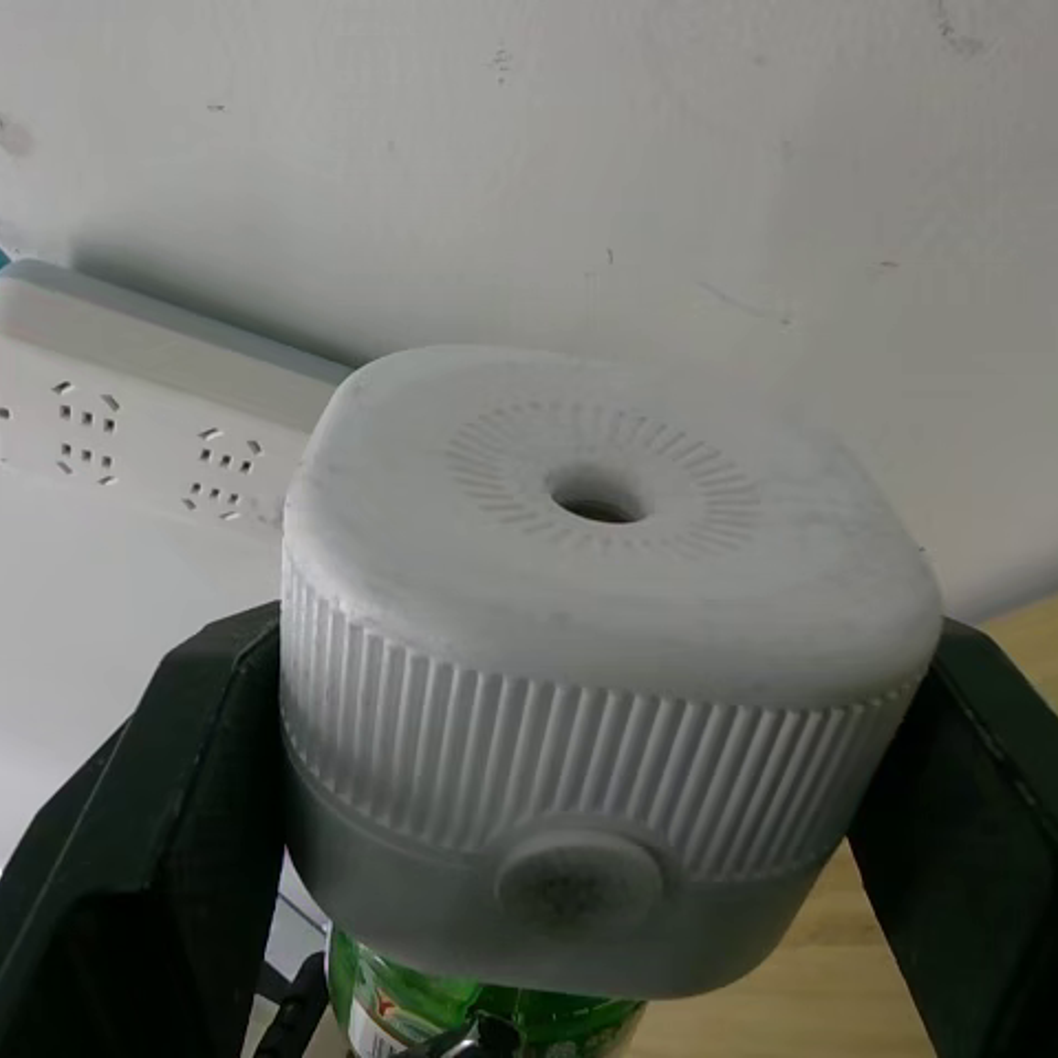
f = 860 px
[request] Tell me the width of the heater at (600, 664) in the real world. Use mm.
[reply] 52 millimeters
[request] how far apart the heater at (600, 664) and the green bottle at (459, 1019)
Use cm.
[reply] 5.2 centimeters
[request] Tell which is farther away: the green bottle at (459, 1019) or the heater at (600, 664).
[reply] the green bottle
